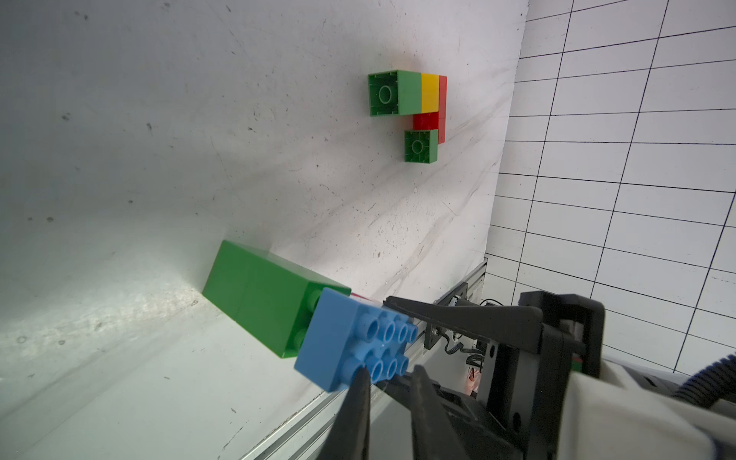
For the TCP to aim directly at the yellow cube at x=430, y=80, the required in-plane correction is 4.8 cm right and 9.7 cm up.
The green cube at x=420, y=141 lies to the gripper's right.
The yellow cube at x=430, y=80 lies ahead of the gripper tips, along the gripper axis, by 22.1 cm.
The left/right gap between the gripper fingers and the blue brick at x=358, y=334 measures 0.8 cm left.
